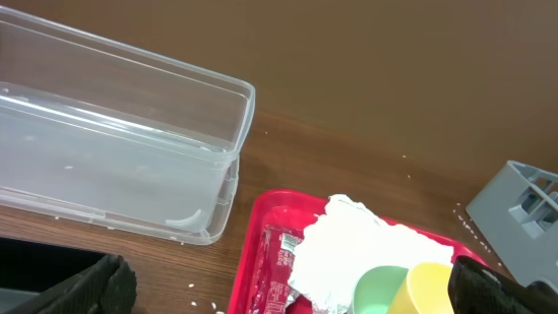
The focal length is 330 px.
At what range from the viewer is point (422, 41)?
1.803 ft

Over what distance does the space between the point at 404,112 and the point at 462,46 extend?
0.148m

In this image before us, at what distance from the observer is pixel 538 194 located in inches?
16.70

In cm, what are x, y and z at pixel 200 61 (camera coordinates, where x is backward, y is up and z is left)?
(-57.7, 16.6, 13.5)

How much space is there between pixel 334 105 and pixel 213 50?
0.236m

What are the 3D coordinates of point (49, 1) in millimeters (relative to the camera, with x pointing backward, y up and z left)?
(-532, 246, 363)

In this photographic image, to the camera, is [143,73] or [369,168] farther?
[369,168]

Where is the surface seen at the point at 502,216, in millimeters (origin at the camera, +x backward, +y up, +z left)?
(-461, -87, -324)

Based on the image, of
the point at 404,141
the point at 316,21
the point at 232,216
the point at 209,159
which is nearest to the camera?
the point at 209,159

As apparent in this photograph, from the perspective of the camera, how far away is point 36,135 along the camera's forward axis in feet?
0.842

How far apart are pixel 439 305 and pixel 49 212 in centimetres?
32.9

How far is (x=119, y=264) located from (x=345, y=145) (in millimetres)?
536

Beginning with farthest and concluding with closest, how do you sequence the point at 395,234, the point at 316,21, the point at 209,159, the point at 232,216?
the point at 316,21 → the point at 395,234 → the point at 232,216 → the point at 209,159

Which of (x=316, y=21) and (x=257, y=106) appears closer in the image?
(x=316, y=21)

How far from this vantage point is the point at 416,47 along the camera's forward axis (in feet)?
1.820

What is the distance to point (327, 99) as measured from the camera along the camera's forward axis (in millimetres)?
607

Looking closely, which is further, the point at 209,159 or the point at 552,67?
the point at 552,67

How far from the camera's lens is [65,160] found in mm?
272

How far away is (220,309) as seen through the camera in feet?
0.882

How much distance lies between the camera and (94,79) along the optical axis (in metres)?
0.415

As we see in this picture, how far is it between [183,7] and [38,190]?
14.24 inches

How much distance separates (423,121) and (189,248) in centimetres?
50.3

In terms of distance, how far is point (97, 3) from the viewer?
532 millimetres
